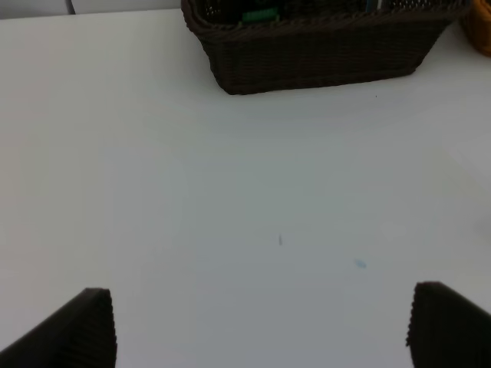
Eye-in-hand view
(1) In the approach direction, what's the distance between the fingertips and the dark basket at (x=326, y=42)?
Solution: 40 cm
(2) Horizontally speaking, is the dark basket at (x=326, y=42) right of the tool tip? Answer yes or no.
Solution: yes
